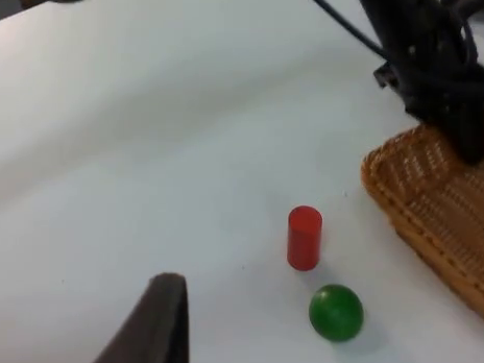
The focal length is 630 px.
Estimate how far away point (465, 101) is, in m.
0.569
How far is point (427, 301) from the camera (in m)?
0.547
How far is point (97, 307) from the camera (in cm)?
55.9
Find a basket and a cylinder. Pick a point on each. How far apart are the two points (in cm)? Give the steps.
Basket: at (474, 221), depth ≈ 59.4 cm
Cylinder: at (305, 219), depth ≈ 54.4 cm
Offset across the image ≈ 16.3 cm
Depth offset = 59.4 − 54.4 = 5.0 cm
Straight-line distance = √(offset across the image² + depth offset²) = √(16.3² + 5.0²) = 17.0 cm
